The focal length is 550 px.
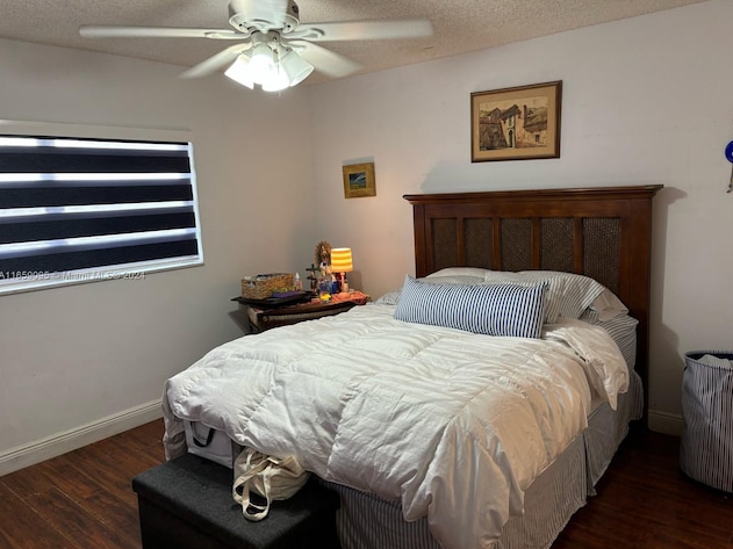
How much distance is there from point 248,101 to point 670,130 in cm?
286

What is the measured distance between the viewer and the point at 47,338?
323cm

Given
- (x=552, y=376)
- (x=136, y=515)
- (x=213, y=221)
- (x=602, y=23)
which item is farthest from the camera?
(x=213, y=221)

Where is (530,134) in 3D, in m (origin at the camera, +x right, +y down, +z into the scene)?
(1.02, -0.88, 3.43)

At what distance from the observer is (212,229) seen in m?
3.98

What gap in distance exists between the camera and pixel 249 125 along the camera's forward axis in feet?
13.8

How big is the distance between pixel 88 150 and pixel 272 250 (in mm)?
1517

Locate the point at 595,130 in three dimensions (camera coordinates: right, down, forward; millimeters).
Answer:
(1335, -840, 3215)

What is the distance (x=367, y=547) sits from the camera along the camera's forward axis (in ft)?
6.64

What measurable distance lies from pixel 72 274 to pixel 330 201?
2.05 meters

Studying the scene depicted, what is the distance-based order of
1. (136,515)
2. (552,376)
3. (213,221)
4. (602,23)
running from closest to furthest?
(552,376), (136,515), (602,23), (213,221)

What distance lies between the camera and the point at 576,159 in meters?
3.30

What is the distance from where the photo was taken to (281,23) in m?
2.23

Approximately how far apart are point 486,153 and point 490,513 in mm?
2521

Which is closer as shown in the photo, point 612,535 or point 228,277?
point 612,535

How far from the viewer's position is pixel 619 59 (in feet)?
10.1

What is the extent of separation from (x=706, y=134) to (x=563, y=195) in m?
0.77

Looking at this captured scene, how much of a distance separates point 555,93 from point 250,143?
2.22 metres

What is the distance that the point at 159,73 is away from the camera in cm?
363

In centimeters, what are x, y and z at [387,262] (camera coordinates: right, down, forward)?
(16, -9, 432)

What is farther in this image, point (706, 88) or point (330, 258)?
point (330, 258)

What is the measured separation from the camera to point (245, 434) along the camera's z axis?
7.00 feet

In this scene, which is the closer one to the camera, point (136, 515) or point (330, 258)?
point (136, 515)
